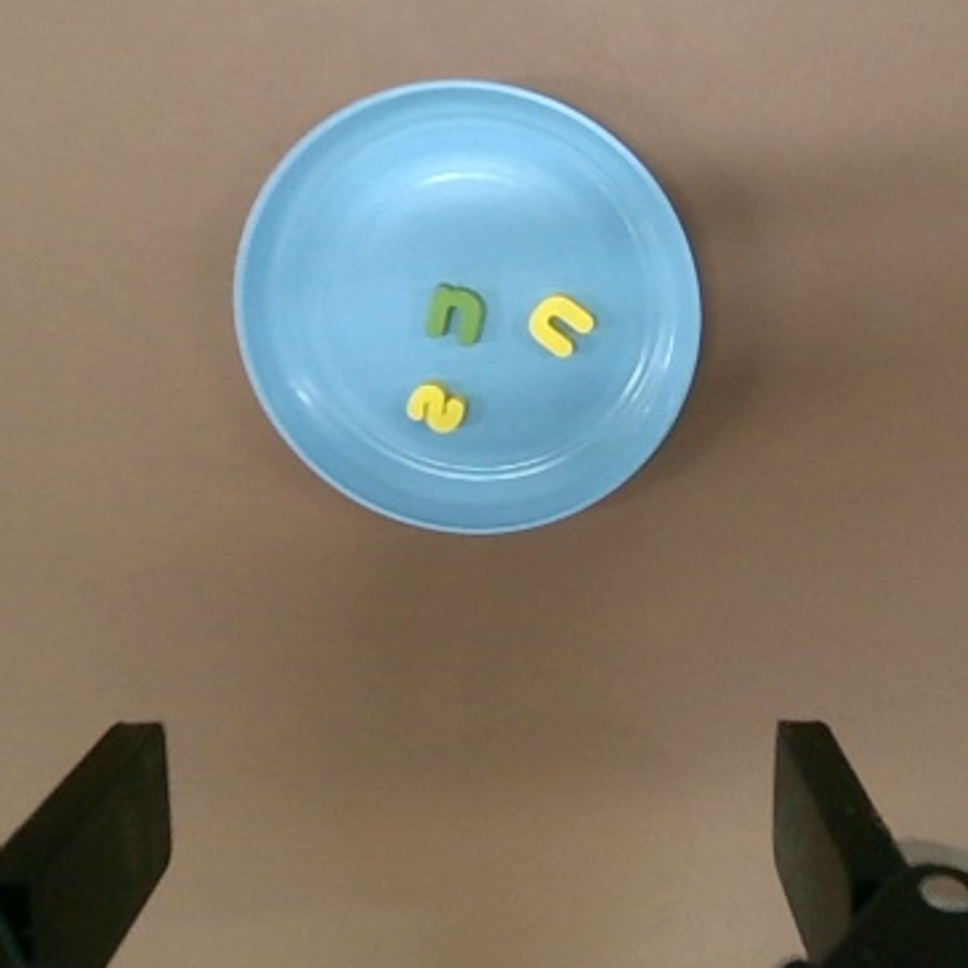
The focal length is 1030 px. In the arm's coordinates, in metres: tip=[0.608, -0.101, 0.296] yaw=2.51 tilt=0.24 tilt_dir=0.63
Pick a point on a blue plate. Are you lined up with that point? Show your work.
Blue plate: pixel (487, 190)
Going straight down, the gripper lands at: (566, 281)
Error right in the picture ≈ -0.033 m
Error up in the picture ≈ 0.039 m
Picture right, in the arm's axes = (cos(yaw), sin(yaw)) = (cos(2.51), sin(2.51)) = (-0.807, 0.590)
Picture up, in the arm's axes = (-sin(yaw), cos(yaw)) = (-0.590, -0.807)
Move = error right × picture right + error up × picture up = -0.033 × (-0.807, 0.590) + 0.039 × (-0.590, -0.807) = (0.004, -0.051) m
Target = tip + move = (0.608, -0.101) + (0.004, -0.051) = (0.612, -0.152) m
Length of the move = √(0.004² + (-0.051)²) = 0.051 m
Lined up (within 0.02 m)? 0.051 ≥ 0.02, so no
